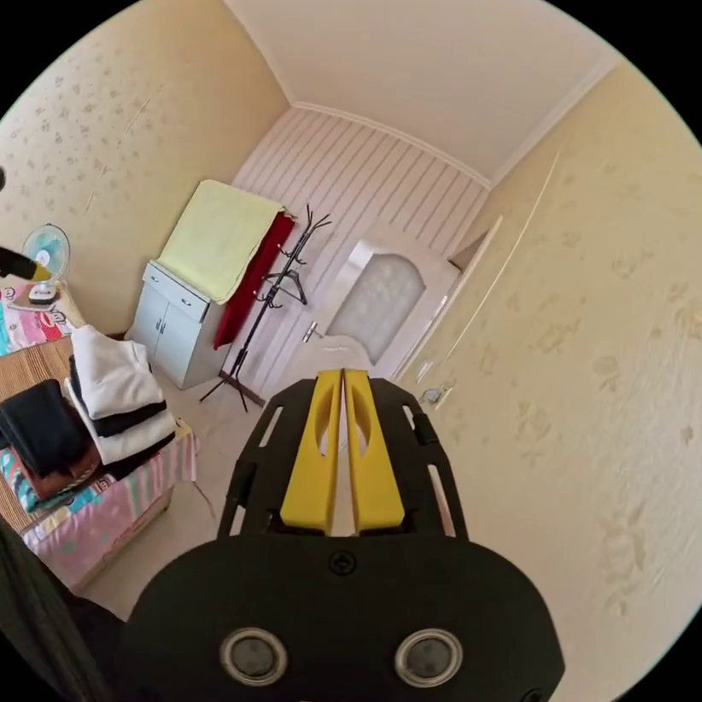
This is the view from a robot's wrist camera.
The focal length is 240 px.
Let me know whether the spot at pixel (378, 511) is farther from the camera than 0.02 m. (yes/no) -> yes
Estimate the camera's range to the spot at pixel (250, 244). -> 1.93 m
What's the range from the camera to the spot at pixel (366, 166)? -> 2.14 m
